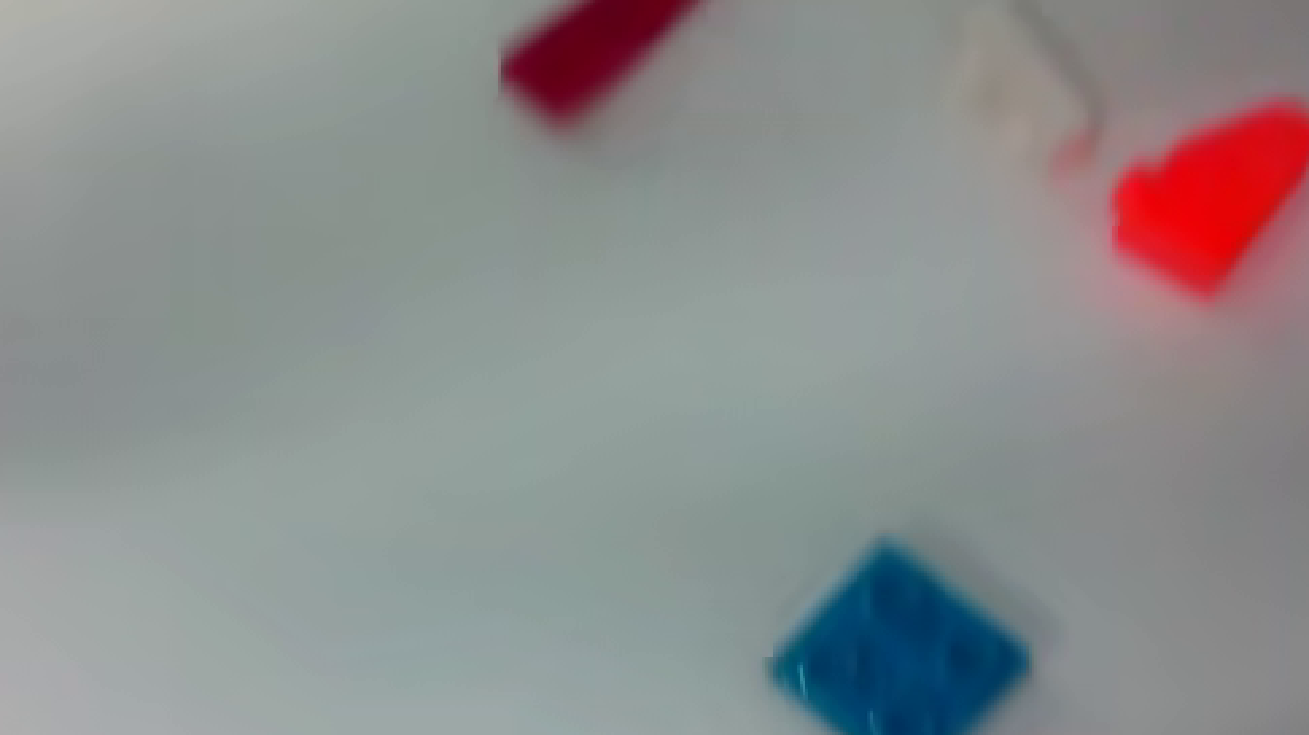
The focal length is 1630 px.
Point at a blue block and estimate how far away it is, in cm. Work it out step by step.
Location: (900, 660)
Endpoints: (830, 601), (970, 727)
Span in pixels = √((970 − 830)² + (727 − 601)²) = 188 px
Real span ≈ 3.0 cm
Depth = focal length × real span / span in pixels = 1630 × 3.0 / 188 = 26.0 cm
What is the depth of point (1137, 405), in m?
0.28
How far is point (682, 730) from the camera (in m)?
0.28
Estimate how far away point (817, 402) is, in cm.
29.3
